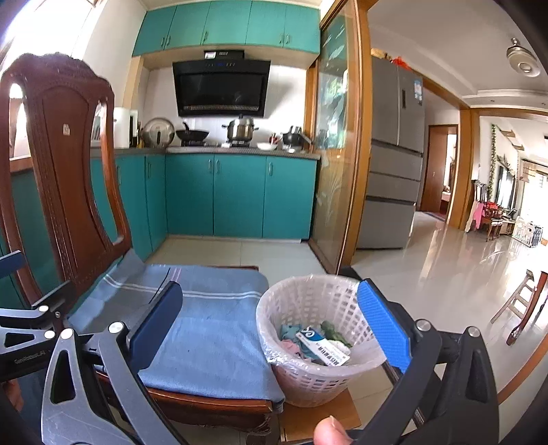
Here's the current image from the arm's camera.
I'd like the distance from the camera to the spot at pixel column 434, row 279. 132.2 cm.
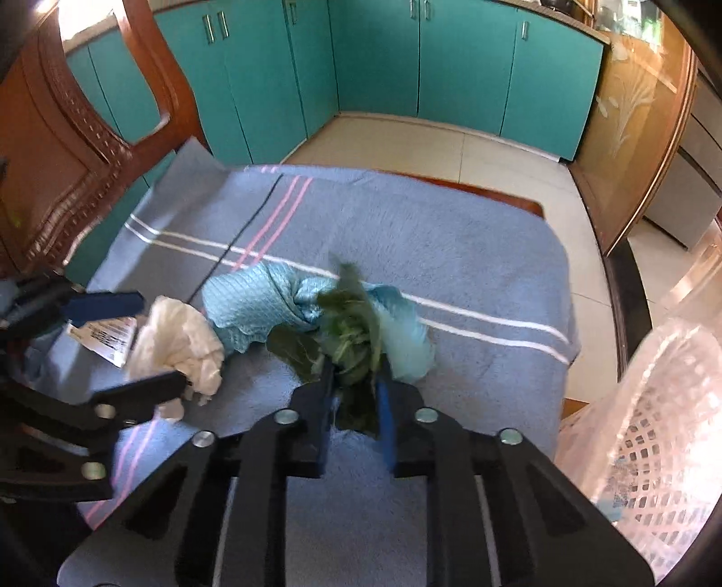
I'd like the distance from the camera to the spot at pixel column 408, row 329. 13.7 cm.
